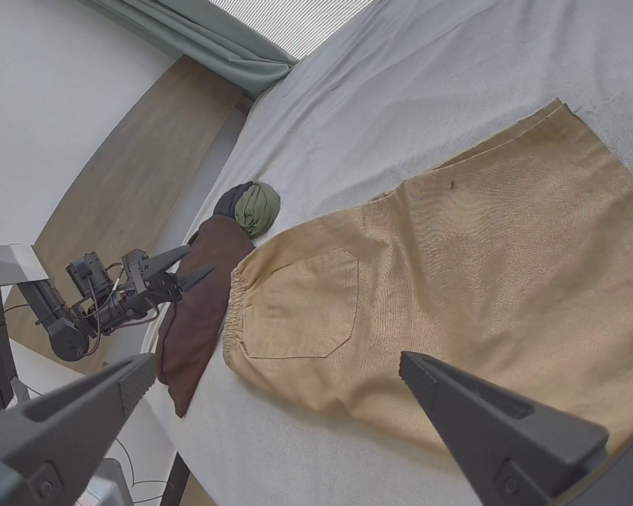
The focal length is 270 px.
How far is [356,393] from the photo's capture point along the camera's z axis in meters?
0.198

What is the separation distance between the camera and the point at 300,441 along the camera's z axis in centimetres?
24.6

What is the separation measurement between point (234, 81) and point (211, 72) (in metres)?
0.162

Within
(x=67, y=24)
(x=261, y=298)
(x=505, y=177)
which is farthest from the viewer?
(x=67, y=24)

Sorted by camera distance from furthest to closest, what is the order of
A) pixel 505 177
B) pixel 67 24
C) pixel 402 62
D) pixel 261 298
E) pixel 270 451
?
1. pixel 67 24
2. pixel 402 62
3. pixel 261 298
4. pixel 270 451
5. pixel 505 177

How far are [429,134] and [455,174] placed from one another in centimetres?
9.4

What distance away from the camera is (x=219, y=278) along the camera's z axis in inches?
19.41

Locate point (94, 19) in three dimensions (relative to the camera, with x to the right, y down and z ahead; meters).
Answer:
(-1.089, -1.170, 0.733)

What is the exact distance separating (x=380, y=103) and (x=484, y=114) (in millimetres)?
210

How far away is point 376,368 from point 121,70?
4.820 feet

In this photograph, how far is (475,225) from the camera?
0.723ft

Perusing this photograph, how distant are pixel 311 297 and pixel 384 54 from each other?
538 mm

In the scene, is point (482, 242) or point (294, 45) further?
point (294, 45)

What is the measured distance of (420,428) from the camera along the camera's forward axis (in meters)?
0.160

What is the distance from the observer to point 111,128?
817mm

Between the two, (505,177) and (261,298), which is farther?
(261,298)

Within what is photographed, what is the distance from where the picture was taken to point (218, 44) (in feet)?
3.170

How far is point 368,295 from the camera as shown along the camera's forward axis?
0.252 metres

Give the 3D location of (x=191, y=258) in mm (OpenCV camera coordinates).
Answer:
(-285, 17, 570)

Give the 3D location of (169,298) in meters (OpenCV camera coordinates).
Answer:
(-0.218, 0.072, 0.362)

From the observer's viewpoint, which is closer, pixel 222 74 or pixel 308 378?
pixel 308 378

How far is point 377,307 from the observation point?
23.5 cm

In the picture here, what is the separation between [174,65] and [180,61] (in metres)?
0.046
